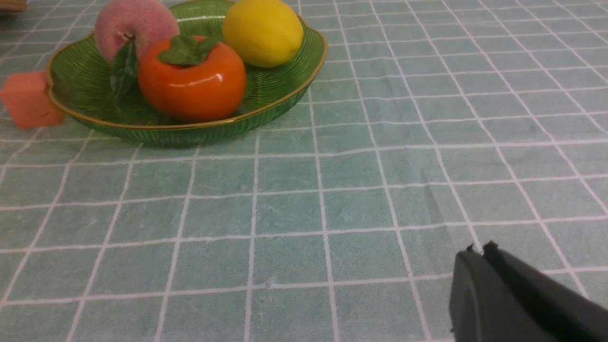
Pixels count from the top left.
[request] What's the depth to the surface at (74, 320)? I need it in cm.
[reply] Maybe 23.9 cm.
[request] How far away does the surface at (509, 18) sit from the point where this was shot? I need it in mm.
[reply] It's roughly 525 mm from the lens.
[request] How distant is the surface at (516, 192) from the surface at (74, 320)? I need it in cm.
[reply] They're about 29.0 cm apart.
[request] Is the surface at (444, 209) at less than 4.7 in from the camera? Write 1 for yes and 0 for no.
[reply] 0
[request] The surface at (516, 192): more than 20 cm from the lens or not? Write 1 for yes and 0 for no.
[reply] 1
